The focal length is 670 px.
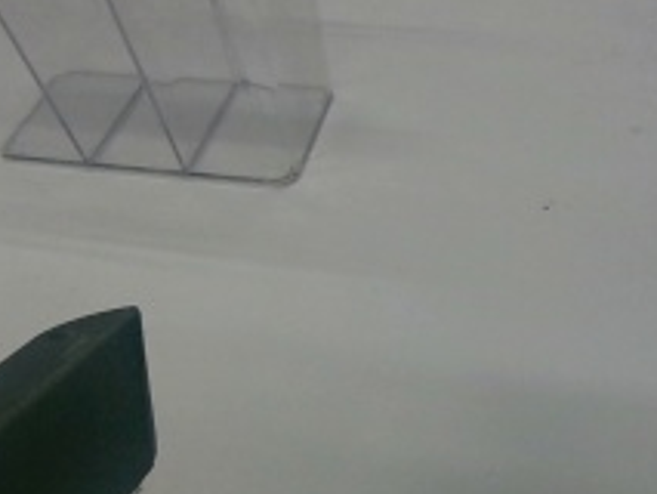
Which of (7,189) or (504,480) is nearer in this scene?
(504,480)

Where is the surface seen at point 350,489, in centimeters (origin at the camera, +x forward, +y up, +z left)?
(17.7, -6.5, -0.6)

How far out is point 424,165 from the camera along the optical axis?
0.257 meters

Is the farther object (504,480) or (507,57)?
(507,57)

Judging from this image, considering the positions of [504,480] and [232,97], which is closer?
[504,480]

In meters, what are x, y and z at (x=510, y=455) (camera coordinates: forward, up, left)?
(0.176, -0.057, -0.050)

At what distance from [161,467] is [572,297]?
133mm

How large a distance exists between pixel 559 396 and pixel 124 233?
16.4cm

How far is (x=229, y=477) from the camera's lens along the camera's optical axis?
185mm

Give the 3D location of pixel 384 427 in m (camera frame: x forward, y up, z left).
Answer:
(0.188, -0.051, -0.016)

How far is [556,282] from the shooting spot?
0.212 meters

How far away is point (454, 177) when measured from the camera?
0.251 m

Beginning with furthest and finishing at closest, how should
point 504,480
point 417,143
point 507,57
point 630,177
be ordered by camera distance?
point 507,57, point 417,143, point 630,177, point 504,480

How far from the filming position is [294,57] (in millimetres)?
252

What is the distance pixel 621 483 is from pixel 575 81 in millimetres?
177

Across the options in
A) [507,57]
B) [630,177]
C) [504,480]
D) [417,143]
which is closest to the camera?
[504,480]

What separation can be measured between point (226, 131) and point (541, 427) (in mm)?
151

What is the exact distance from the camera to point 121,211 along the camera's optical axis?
0.263 metres

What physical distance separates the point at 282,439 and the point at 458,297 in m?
0.071

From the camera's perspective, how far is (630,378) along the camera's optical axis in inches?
7.29

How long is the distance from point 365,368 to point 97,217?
0.124 m

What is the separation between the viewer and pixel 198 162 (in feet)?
0.875

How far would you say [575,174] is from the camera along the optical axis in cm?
24.3
